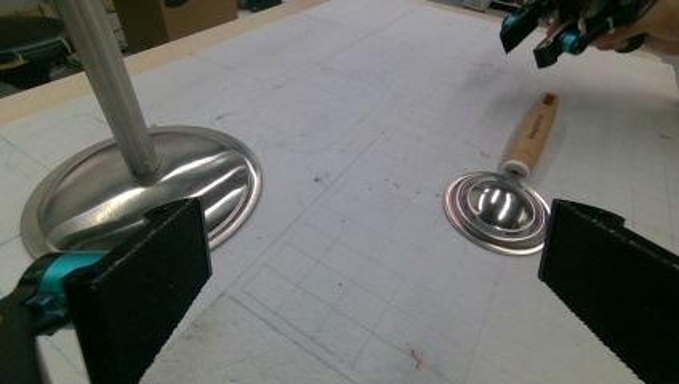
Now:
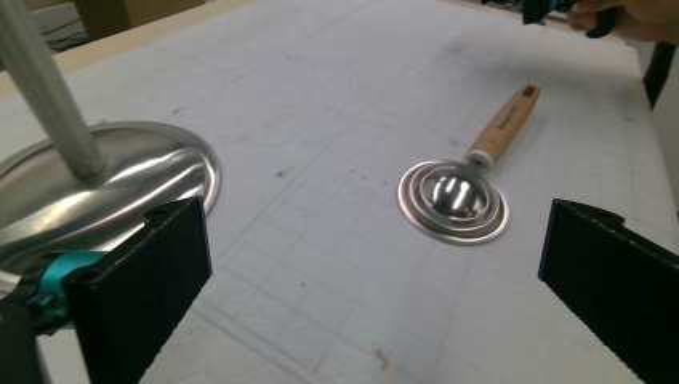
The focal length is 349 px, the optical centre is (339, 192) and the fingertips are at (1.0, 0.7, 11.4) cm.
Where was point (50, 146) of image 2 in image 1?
[113, 144]
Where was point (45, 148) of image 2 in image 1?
[109, 146]
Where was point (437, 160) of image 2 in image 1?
[477, 172]
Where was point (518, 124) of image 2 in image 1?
[545, 133]
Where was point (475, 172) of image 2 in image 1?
[516, 183]
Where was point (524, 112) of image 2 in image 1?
[549, 121]
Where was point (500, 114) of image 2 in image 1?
[526, 123]
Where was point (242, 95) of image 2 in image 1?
[280, 103]
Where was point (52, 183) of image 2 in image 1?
[113, 179]
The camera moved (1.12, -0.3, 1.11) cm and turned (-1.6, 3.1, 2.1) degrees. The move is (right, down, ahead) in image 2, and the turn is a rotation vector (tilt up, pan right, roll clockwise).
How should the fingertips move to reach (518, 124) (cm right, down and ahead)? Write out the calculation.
Same point in image 1: (545, 133)
Lens distortion: small
Without the rotation = (545, 133) rotated by (1.6, -3.1, -2.1) degrees = (519, 118)
Parallax in y = 118 − 124 = -6 px, too small to triangulate
Depth by eye ≈ 28.4 cm
Right of the camera = (x − centre x) × depth / focal length = (518 − 339) × 28.4 / 349 = 14.6 cm
Down from the camera = (y − centre y) × depth / focal length = (124 − 192) × 28.4 / 349 = -5.5 cm
Offset = (right, down, depth) − fingertips = (14.6, -5.5, 28.4) − (1.0, 0.7, 11.4) = (13.6, -6.2, 17.0) cm
Between the fingers? no
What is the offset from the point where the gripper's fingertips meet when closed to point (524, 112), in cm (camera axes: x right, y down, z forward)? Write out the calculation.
Same point in image 1: (549, 121)
Lens distortion: small
Without the rotation = (549, 121) rotated by (1.6, -3.1, -2.1) degrees = (522, 106)
Parallax in y = 106 − 112 = -6 px, too small to triangulate
Depth by eye ≈ 29.3 cm
Right of the camera = (x − centre x) × depth / focal length = (524 − 339) × 29.3 / 349 = 15.5 cm
Down from the camera = (y − centre y) × depth / focal length = (112 − 192) × 29.3 / 349 = -6.7 cm
Offset = (right, down, depth) − fingertips = (15.5, -6.7, 29.3) − (1.0, 0.7, 11.4) = (14.5, -7.4, 17.9) cm
Between the fingers? no
